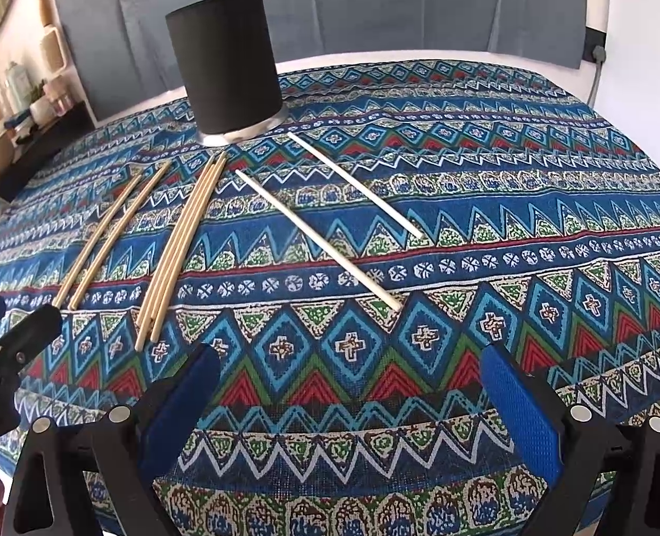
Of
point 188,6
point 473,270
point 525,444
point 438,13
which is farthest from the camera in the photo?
point 438,13

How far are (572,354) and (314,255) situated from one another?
164mm

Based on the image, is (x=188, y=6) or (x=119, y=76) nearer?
(x=188, y=6)

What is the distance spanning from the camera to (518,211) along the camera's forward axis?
0.669 ft

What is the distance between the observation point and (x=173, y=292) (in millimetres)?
195

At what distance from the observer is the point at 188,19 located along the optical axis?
0.22 m

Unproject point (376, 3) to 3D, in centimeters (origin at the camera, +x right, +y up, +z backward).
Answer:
(7.9, 49.0, -44.2)

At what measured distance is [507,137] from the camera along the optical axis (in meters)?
0.28

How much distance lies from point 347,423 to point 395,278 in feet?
0.28

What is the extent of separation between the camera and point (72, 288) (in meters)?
0.21

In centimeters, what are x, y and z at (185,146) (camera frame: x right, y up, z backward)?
(-17.8, 14.6, -34.6)

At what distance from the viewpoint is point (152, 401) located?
0.07 m

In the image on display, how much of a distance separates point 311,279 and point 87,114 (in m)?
0.82

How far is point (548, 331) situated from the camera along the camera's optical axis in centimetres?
14.2

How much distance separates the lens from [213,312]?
181 mm

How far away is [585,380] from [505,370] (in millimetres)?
86

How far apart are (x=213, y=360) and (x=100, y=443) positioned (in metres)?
0.05

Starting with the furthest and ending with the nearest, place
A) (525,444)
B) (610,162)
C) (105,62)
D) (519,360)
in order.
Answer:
(105,62)
(610,162)
(519,360)
(525,444)

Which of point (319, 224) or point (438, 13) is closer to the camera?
point (319, 224)

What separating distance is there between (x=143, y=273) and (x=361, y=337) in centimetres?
16.4

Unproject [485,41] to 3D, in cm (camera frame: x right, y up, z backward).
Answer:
(31.2, 46.3, -47.9)

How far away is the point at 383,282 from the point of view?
0.592ft

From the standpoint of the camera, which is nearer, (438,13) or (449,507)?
(449,507)
